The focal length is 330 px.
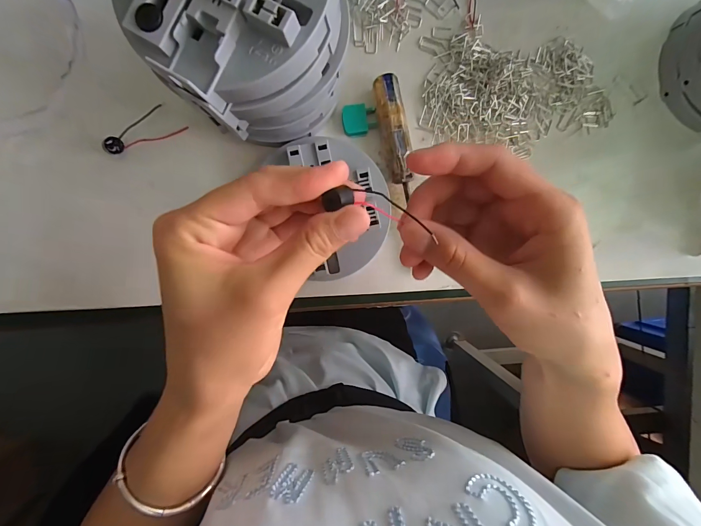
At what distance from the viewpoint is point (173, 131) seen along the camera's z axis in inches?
9.52

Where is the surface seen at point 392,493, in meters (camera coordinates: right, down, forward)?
(0.022, 0.121, 0.173)

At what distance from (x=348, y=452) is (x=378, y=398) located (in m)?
0.139

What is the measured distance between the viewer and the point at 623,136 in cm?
27.0

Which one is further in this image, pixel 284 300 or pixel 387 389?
pixel 387 389

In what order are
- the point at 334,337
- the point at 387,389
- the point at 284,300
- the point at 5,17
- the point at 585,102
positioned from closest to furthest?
the point at 284,300 → the point at 5,17 → the point at 585,102 → the point at 387,389 → the point at 334,337

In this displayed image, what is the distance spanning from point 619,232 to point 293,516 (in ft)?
1.044

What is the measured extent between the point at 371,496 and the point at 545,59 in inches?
12.92

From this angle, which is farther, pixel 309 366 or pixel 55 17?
pixel 309 366

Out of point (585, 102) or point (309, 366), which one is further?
point (309, 366)

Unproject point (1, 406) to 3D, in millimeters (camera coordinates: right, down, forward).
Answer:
(-980, 402, 926)

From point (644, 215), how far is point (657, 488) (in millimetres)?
205

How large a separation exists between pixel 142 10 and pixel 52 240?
0.186 meters

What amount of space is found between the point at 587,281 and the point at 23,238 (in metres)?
0.354

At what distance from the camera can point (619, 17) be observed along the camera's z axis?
259 millimetres

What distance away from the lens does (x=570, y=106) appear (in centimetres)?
26.5

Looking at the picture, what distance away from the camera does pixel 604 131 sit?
26.8cm

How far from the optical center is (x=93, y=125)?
0.236 metres

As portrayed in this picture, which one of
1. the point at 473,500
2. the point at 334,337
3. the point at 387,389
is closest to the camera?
the point at 473,500

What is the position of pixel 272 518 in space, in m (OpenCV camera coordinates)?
(-0.039, 0.128, 0.165)

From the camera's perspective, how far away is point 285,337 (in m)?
0.418

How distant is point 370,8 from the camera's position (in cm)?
24.5

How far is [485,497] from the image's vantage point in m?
0.166
